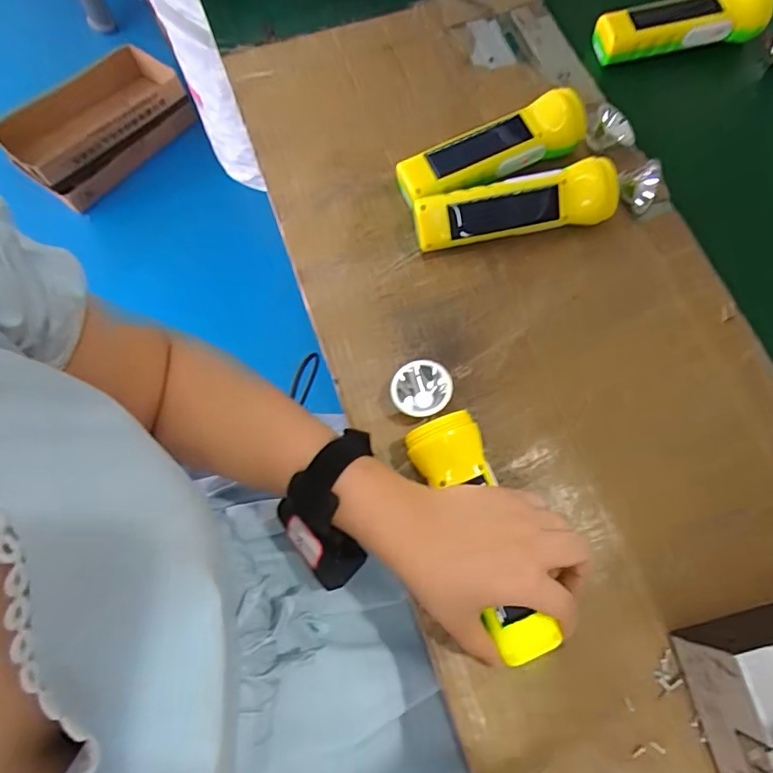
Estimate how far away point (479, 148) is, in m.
0.422
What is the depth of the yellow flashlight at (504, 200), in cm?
43.1
